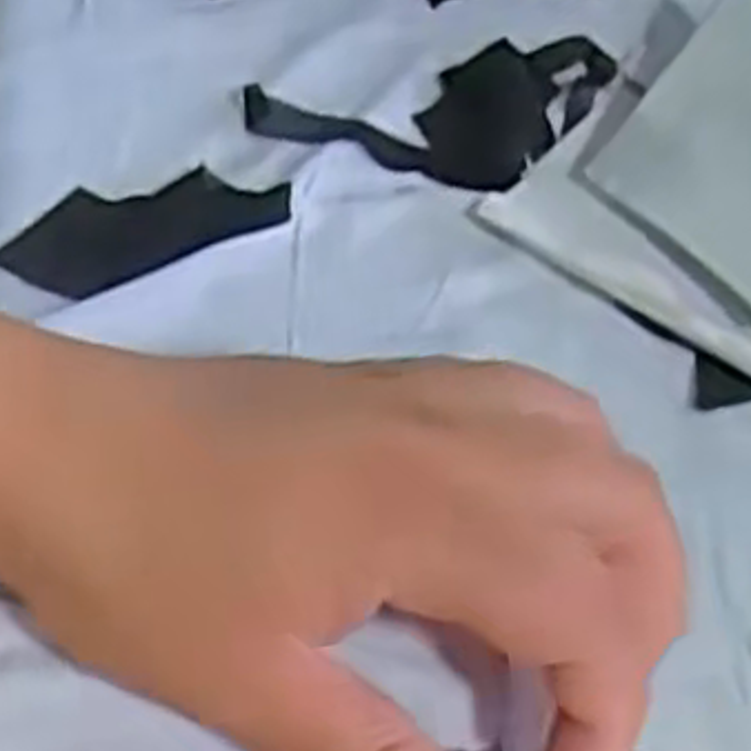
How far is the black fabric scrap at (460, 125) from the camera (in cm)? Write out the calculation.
Opposite edges: (246, 128), (615, 62)
Real span ≈ 9.2 cm
Span in the image = √((615 − 246)² + (128 − 62)²) = 375 px
Focal length ≈ 1490 px
Distance from the camera = focal length × real span ÷ span in the image = 1490 × 9.2 ÷ 375 = 36.6 cm
